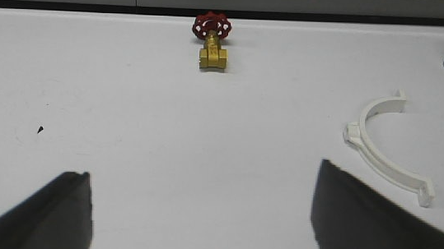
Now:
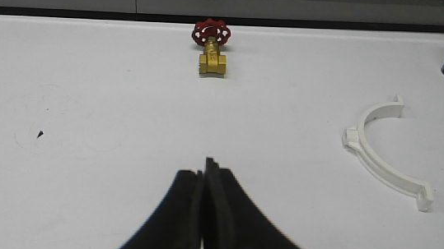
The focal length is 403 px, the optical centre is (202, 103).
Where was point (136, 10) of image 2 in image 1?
[136, 3]
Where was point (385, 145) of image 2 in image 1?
[387, 140]
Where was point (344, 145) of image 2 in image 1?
[346, 141]
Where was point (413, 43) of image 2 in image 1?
[415, 36]
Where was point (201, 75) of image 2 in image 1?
[201, 69]
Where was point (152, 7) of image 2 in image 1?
[152, 0]
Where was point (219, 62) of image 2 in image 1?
[220, 57]
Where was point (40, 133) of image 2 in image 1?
[40, 129]
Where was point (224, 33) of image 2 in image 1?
[225, 26]
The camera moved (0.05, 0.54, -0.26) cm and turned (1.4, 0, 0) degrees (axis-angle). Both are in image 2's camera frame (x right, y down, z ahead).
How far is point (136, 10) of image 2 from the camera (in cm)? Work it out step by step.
Match in image 1: (136, 3)
Lens distortion: small
With the camera's turn undone = (136, 3) rotated by (-1.4, 0, 0) degrees = (136, 13)
Disparity in y = 13 − 10 = 3 px, too small to triangulate
Depth ≈ 58.7 cm
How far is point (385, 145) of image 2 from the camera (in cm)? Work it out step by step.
Match in image 1: (387, 140)
Lens distortion: small
With the camera's turn undone = (387, 140) rotated by (-1.4, 0, 0) degrees = (387, 150)
Disparity in y = 150 − 145 = 5 px, too small to triangulate
Depth ≈ 44.6 cm
